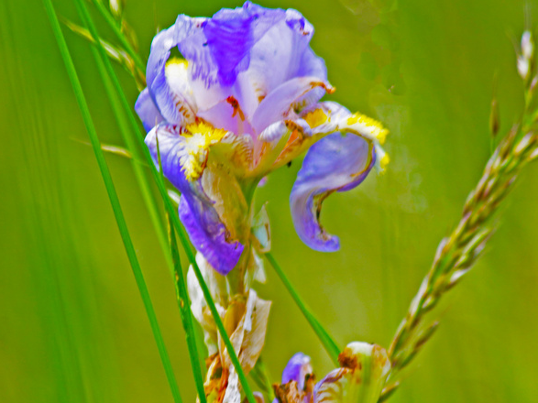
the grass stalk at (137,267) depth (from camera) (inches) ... 8.6
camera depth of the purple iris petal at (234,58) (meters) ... 0.232
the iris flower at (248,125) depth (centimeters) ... 23.8
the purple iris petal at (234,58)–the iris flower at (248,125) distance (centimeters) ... 1.9
